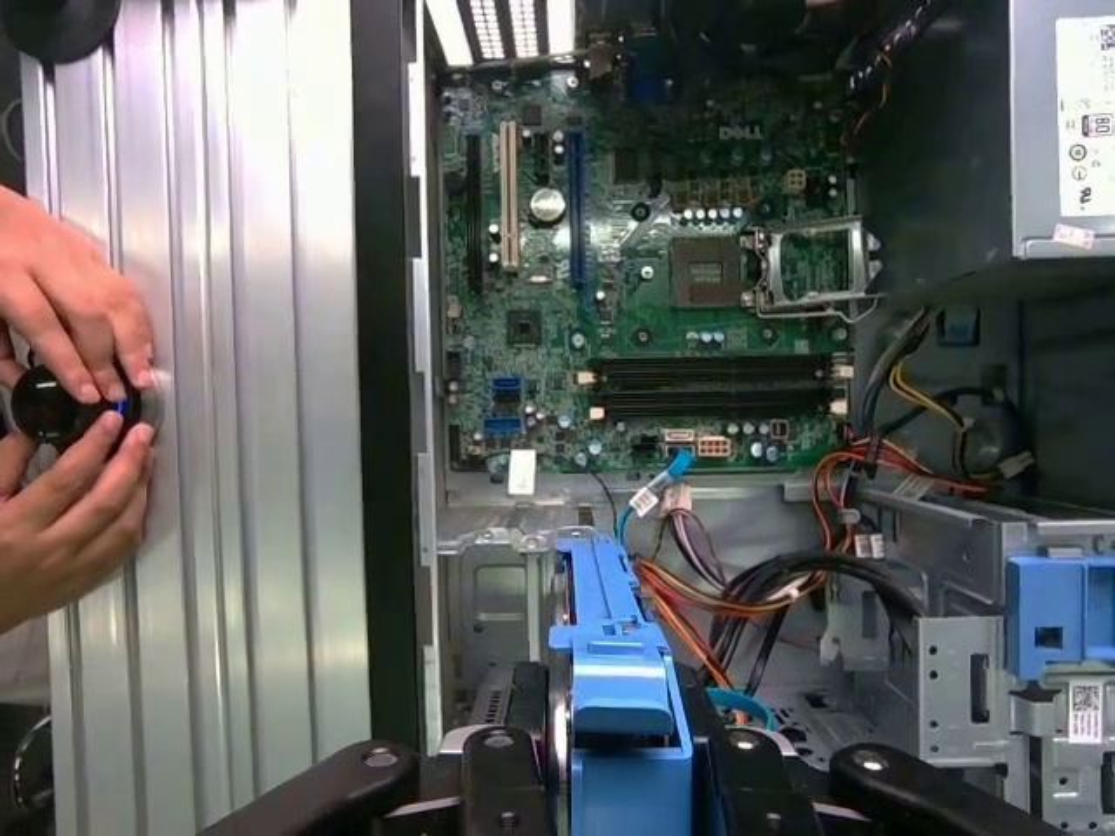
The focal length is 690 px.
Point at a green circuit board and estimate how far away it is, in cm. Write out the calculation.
Pixel: (659, 182)
Edge pixels: (646, 102), (649, 465)
Size in the image = sqrt((649 - 646)^2 + (465 - 102)^2) = 363 px
Physical size: about 21.7 cm
Distance = focal length * physical size / size in the image = 690 * 21.7 / 363 = 41.2 cm
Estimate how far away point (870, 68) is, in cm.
39.2
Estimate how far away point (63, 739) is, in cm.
44.8
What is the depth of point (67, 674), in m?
0.45
